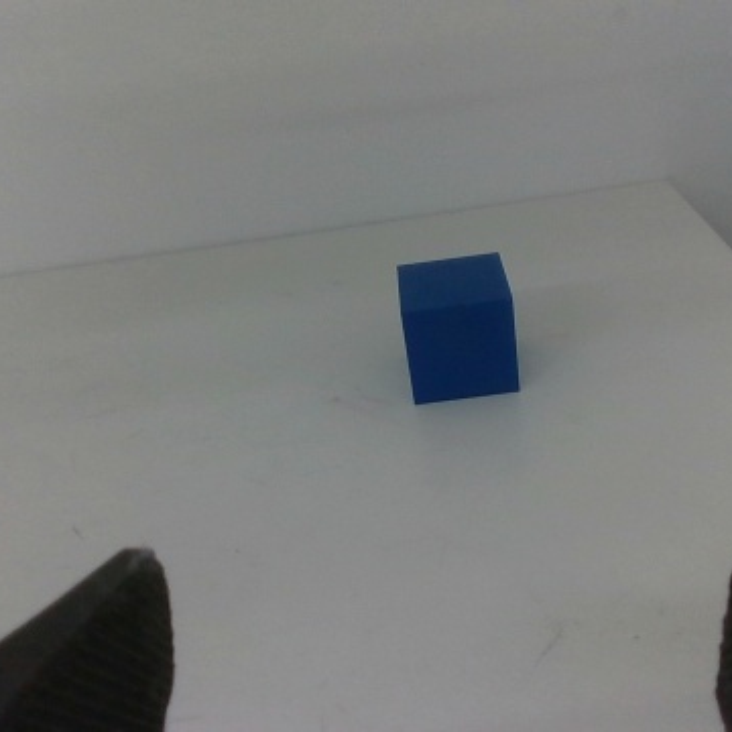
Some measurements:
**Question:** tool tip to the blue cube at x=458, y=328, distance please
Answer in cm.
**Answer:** 30.0

